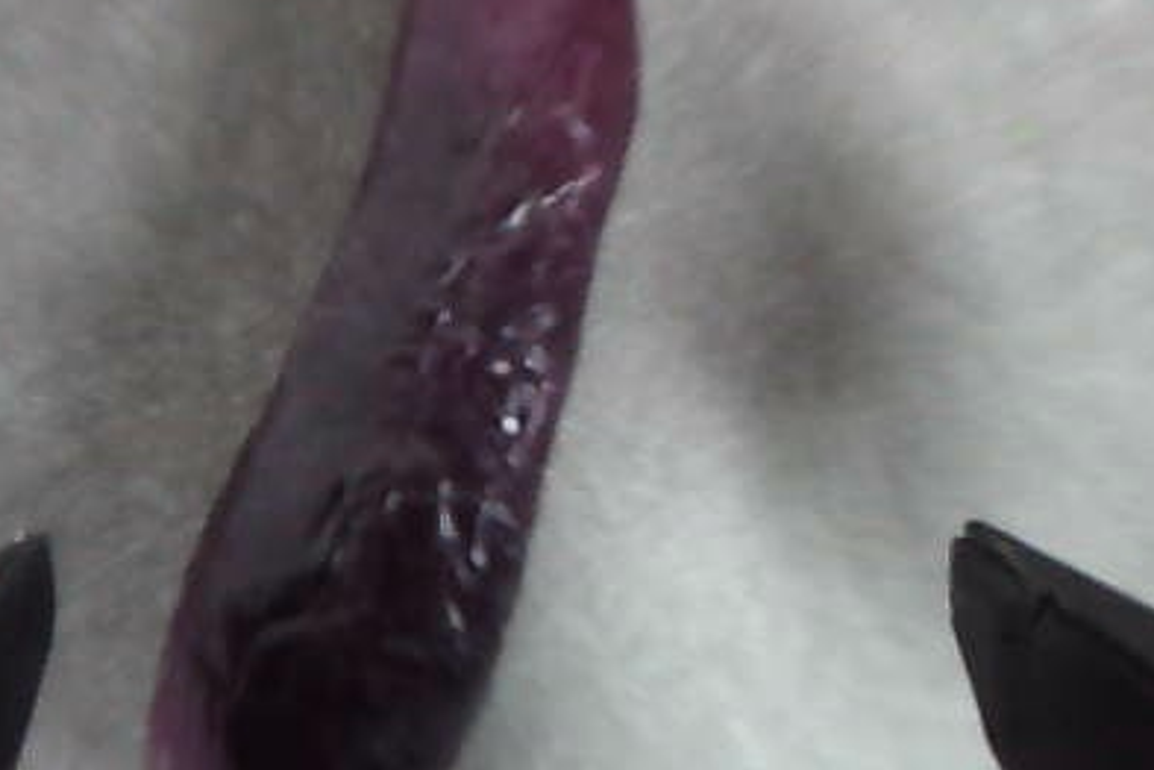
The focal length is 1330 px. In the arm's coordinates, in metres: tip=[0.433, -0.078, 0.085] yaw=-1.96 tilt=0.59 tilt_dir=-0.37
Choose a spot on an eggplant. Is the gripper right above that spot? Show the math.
Eggplant: at (430, 362)
Going straight down, the gripper lands at: (511, 585)
Gap right in the image ≈ -0.010 m
Gap up in the image ≈ 0.027 m
Image right, in the arm's axes = (cos(yaw), sin(yaw)) = (cos(-1.96), sin(-1.96)) = (-0.379, -0.925)
Image up, in the arm's axes = (-sin(yaw), cos(yaw)) = (0.925, -0.379)
Move = gap right × image right + gap up × image up = -0.010 × (-0.379, -0.925) + 0.027 × (0.925, -0.379) = (0.029, -0.001) m
Goal = tip + move = (0.433, -0.078) + (0.029, -0.001) = (0.462, -0.079) m
Length of the move = √(0.029² + (-0.001)²) = 0.029 m
Lined up (within 0.02 m)? 0.029 ≥ 0.02, so no
